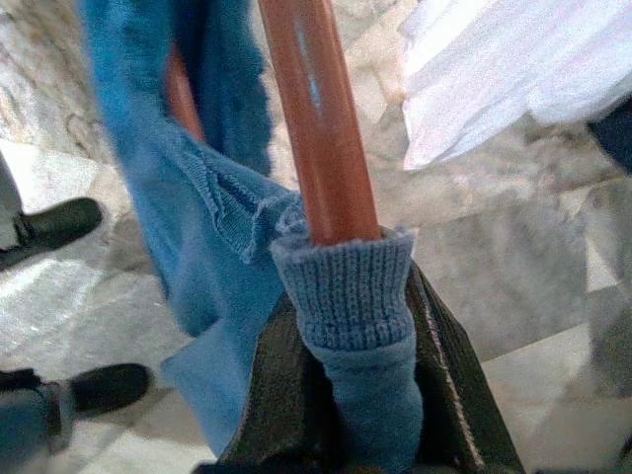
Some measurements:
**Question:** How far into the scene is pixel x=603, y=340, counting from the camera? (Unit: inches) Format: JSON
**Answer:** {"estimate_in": 34.7}

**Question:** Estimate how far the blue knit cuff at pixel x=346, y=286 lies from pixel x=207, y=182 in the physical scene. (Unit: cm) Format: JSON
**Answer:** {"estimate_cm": 6.3}

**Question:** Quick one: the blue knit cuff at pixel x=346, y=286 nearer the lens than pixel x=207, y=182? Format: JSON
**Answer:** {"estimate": true}

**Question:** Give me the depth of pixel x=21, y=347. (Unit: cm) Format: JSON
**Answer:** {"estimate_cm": 60.4}

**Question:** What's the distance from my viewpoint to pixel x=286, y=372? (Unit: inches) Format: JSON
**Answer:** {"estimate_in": 2.4}

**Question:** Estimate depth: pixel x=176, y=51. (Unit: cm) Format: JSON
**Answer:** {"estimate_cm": 13.8}

